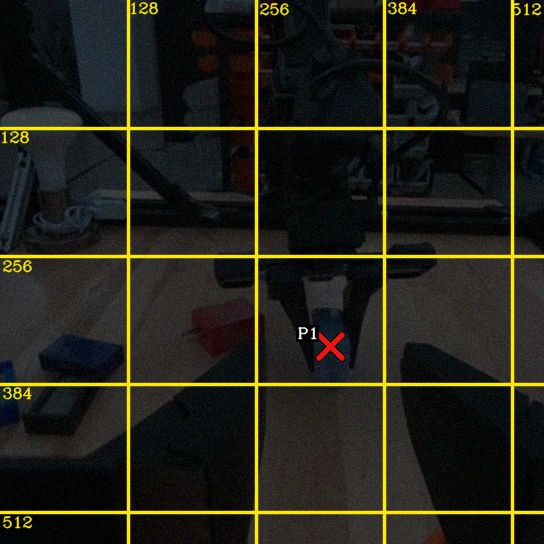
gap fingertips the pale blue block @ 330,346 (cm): 28
